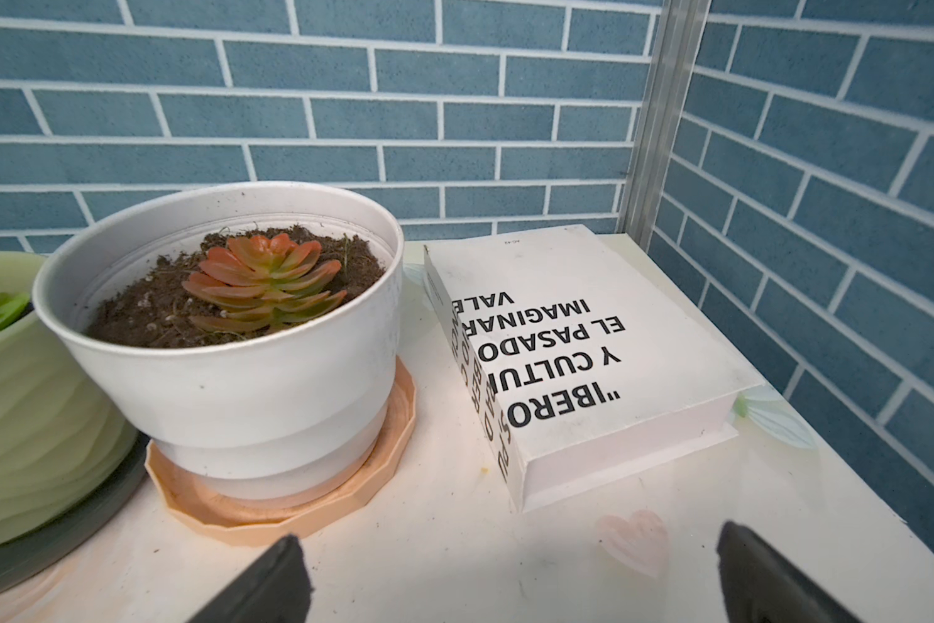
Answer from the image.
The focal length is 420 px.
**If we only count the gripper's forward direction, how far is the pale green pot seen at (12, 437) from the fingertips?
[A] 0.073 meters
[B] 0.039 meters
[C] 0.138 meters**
[A] 0.073 meters

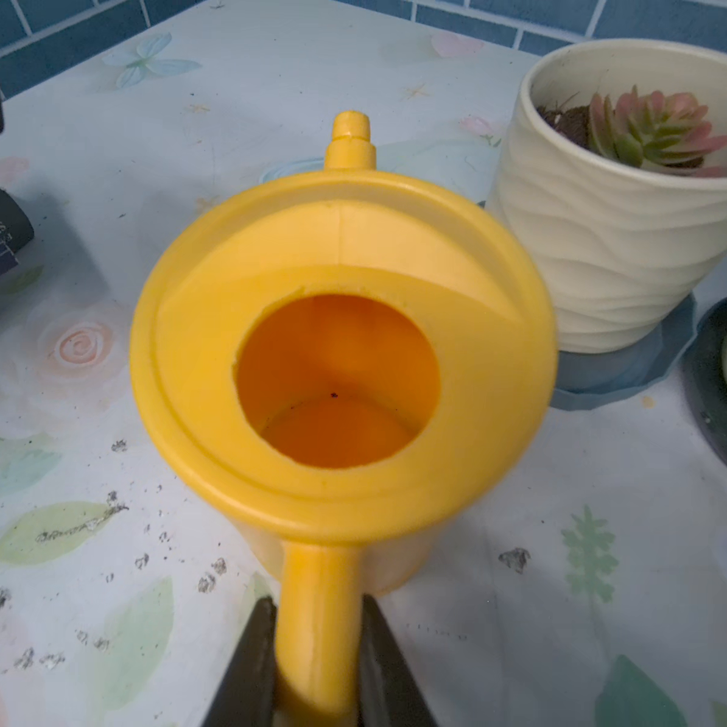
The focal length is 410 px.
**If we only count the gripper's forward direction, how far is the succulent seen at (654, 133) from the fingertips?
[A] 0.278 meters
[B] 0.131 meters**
[B] 0.131 meters

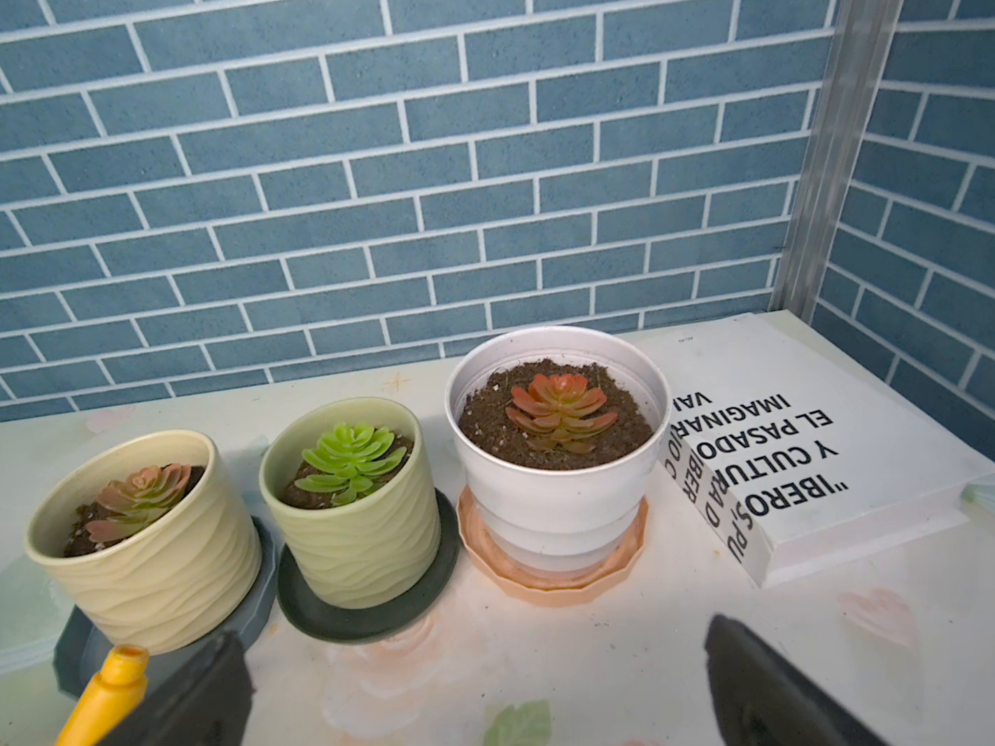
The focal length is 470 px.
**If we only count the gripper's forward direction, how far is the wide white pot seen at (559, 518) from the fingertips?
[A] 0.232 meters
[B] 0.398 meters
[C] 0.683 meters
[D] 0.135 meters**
[D] 0.135 meters

